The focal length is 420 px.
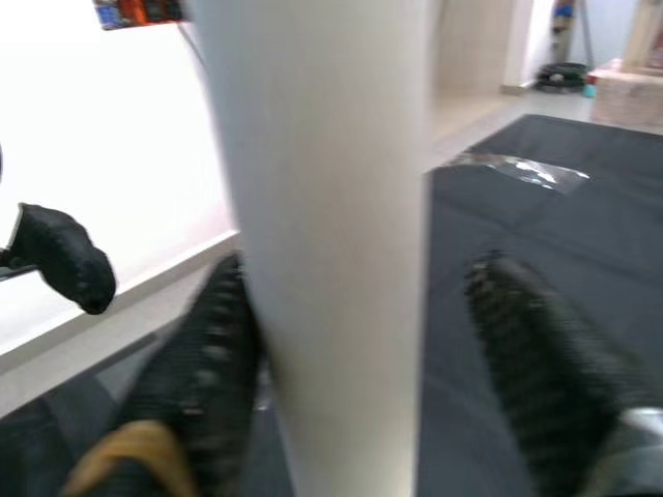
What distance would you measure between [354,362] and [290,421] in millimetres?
25

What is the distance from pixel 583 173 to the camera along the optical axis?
1.846ft

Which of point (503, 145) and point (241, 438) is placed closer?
point (241, 438)

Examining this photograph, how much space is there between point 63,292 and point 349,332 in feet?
0.709

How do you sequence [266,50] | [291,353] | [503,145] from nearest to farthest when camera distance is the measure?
[266,50]
[291,353]
[503,145]

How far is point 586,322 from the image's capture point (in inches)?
2.62

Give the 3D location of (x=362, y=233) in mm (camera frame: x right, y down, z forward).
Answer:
(4, -2, 65)

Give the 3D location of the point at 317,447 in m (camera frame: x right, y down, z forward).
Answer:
(-0.004, 0.043, 0.089)

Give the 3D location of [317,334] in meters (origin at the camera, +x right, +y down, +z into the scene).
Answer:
(-0.003, 0.015, 0.072)

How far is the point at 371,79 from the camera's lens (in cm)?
5.7

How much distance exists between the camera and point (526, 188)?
0.530 metres

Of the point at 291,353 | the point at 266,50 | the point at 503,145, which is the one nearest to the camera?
the point at 266,50

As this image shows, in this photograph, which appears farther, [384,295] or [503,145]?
[503,145]

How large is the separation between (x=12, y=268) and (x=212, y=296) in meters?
0.243

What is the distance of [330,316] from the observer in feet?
0.231

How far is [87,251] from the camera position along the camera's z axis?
0.727ft

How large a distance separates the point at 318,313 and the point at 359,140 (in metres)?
0.029

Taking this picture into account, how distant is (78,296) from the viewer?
8.70 inches

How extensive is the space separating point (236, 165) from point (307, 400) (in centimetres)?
4.8

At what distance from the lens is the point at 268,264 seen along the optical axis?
2.67 inches

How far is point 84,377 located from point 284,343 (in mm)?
286

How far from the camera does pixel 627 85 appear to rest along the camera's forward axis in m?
0.888
